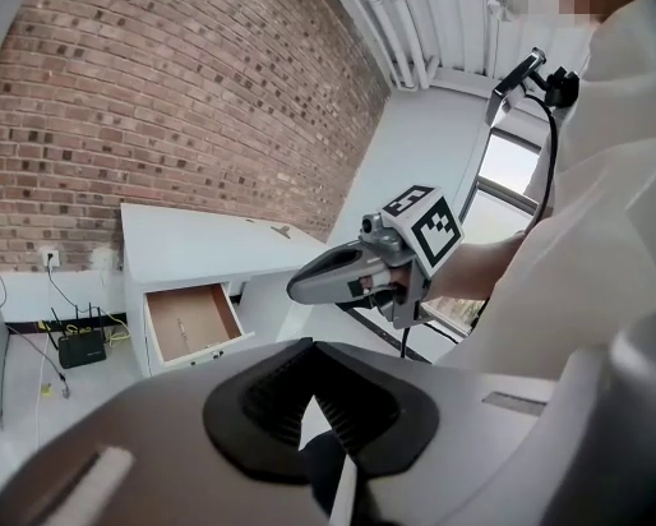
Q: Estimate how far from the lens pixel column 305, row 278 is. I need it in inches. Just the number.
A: 8.1
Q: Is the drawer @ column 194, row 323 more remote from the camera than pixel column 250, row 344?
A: no
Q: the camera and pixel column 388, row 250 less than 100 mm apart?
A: no
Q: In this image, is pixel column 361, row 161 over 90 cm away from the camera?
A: yes
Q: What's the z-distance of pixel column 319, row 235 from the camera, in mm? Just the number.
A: 2027
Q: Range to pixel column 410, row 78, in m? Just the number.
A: 1.259
